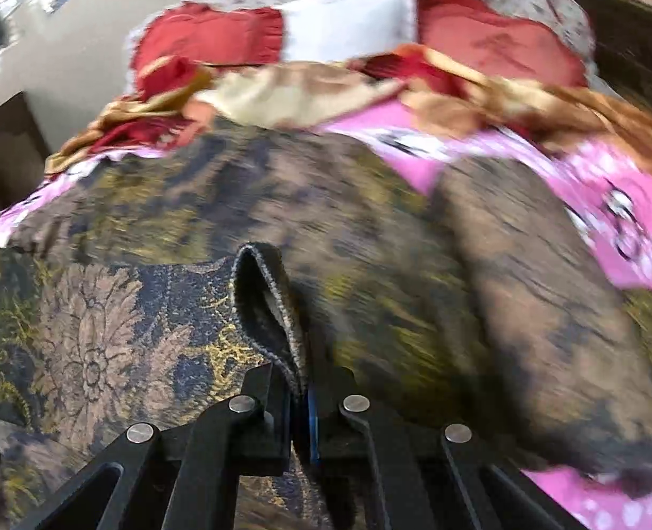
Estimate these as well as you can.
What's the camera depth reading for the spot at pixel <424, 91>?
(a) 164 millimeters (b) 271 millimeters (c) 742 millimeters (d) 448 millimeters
(b) 271 millimeters
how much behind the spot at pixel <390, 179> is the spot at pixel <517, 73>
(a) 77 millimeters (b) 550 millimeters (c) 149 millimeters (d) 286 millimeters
(d) 286 millimeters
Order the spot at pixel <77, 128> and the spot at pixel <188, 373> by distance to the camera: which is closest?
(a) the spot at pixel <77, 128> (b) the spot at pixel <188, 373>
(b) the spot at pixel <188, 373>
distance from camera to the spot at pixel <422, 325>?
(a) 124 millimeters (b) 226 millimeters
(a) 124 millimeters
